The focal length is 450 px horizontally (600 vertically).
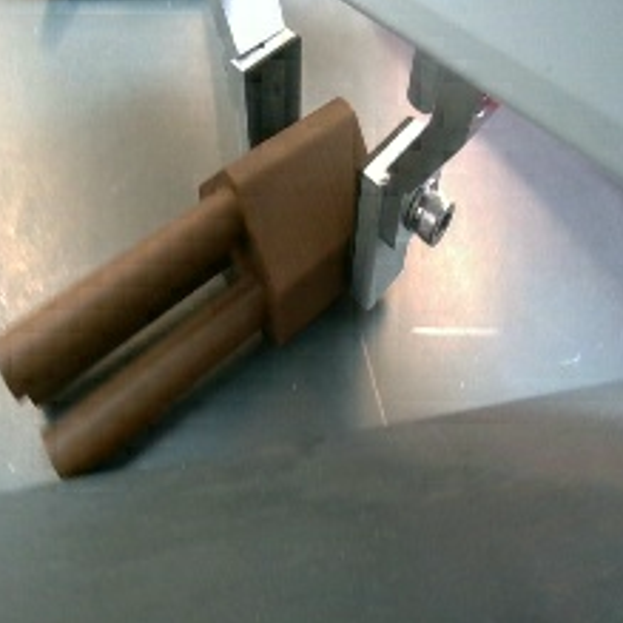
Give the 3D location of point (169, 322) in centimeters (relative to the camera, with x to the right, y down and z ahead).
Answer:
(-4.2, 0.3, 13.1)

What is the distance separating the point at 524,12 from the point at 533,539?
0.057 metres

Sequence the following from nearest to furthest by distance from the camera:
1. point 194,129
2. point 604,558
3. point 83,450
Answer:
point 604,558 → point 83,450 → point 194,129

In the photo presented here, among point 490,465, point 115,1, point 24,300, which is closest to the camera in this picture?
point 490,465

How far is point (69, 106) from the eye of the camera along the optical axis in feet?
0.590

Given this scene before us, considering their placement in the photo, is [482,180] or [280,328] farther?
[482,180]

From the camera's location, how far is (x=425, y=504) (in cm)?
7.8

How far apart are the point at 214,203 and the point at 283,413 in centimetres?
4.8

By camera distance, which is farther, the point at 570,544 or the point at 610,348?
the point at 610,348

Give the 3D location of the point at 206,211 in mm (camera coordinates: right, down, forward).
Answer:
(-29, -21, 122)

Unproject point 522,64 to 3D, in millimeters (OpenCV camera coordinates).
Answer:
(31, -27, 65)

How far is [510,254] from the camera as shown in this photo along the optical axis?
0.539 ft

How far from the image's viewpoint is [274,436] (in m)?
0.120

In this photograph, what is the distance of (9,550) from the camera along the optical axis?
0.074 metres

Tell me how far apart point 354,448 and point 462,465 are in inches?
0.98

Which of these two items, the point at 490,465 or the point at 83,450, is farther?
the point at 83,450

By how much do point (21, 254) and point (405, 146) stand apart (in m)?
0.123

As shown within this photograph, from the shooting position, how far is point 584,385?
0.140 meters

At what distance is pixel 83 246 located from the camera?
0.145 meters

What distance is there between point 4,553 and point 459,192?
0.167 metres

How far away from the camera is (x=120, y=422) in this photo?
0.379ft

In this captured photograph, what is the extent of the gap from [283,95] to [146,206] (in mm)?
57

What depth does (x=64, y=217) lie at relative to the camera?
0.151 meters
